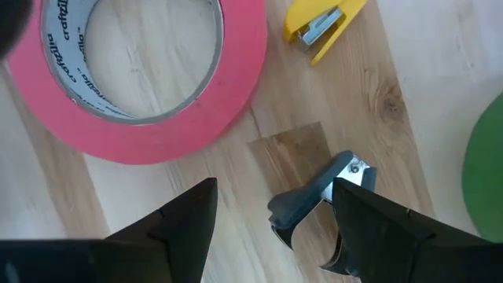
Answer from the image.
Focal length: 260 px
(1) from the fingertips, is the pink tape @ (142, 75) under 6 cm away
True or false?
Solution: False
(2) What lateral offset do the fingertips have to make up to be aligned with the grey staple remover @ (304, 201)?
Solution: Right by 1.3 cm
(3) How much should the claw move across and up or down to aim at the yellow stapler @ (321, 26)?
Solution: Right by 2.1 cm / up by 6.6 cm
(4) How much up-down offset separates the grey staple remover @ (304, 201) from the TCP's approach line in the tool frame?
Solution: Down by 0.8 cm
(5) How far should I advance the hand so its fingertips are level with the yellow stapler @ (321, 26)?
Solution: 3.1 cm
